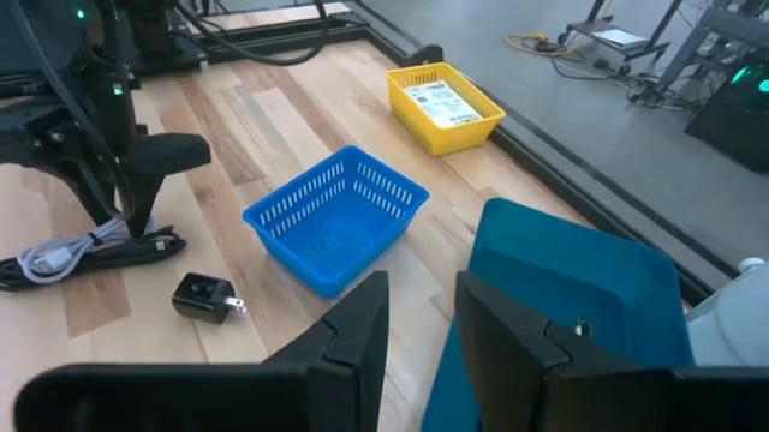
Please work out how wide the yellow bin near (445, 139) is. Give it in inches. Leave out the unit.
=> 6.5
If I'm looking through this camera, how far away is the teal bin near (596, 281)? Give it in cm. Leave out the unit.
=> 41.7
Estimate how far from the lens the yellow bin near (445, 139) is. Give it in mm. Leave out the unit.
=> 512
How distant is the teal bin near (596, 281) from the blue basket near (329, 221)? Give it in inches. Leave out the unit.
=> 11.7
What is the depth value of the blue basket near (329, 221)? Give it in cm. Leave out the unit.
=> 43.6
